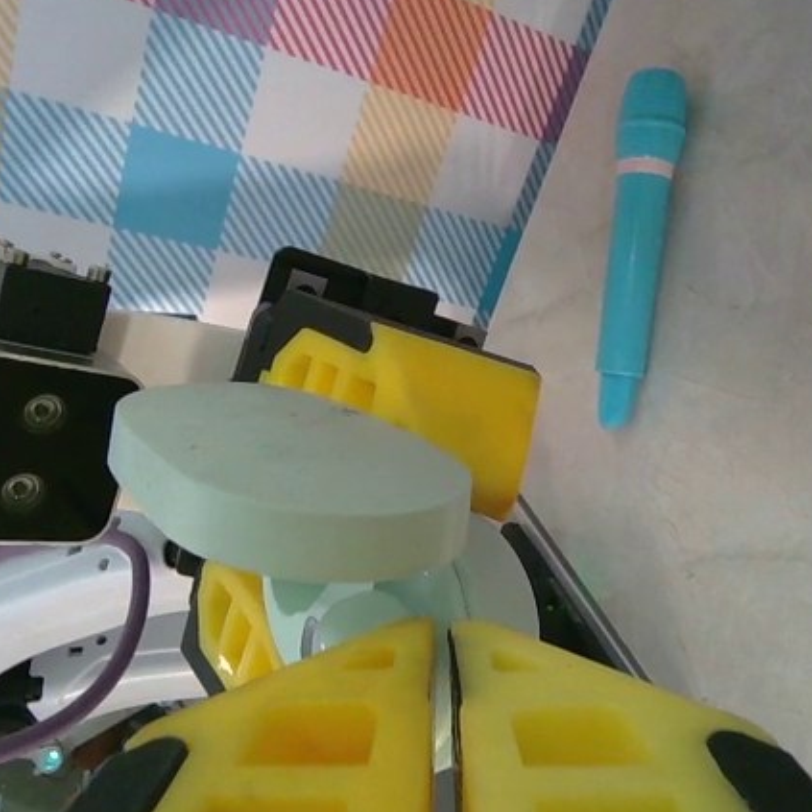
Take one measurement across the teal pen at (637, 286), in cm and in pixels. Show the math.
Real size ≈ 23.1 cm
Edges: (625, 424), (656, 70)
Size in the image = √((656 - 625)² + (424 - 70)²) = 355 px
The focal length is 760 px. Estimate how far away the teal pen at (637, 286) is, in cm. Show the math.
Depth = focal length × real size / size in the image = 760 × 23.1 / 355 = 49.5 cm
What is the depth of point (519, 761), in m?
0.060
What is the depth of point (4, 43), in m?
0.549
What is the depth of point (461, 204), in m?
0.713
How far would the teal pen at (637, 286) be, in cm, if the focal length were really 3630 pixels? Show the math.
Depth = focal length × real size / size in the image = 3630 × 23.1 / 355 = 236.2 cm
